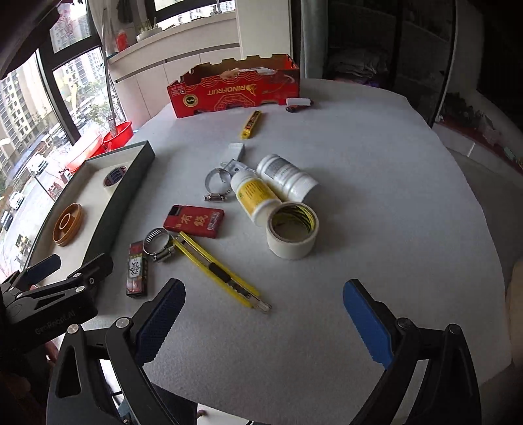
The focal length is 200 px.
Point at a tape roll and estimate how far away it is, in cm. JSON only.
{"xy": [293, 225], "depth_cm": 21.2}
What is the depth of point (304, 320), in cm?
15.7
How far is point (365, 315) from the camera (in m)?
0.08
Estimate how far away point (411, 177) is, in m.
0.25
